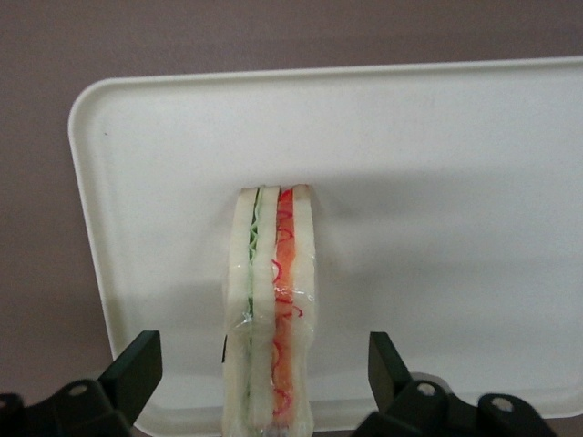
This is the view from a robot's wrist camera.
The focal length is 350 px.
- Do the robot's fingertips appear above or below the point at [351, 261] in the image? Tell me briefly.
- The robot's fingertips appear below the point at [351, 261] in the image.
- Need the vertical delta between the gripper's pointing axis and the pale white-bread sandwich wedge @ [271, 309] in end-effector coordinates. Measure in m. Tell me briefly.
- Estimate: 0.010 m up.
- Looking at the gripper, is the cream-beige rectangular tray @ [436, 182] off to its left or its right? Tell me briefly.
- Right, judging by the image.
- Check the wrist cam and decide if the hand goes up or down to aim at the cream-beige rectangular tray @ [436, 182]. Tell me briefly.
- Needs to go up.
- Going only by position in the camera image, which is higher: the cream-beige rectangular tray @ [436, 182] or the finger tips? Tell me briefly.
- In the camera image, the cream-beige rectangular tray @ [436, 182] appears higher than the finger tips.
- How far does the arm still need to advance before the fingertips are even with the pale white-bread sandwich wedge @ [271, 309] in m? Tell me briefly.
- About 0.008 m along the axis.
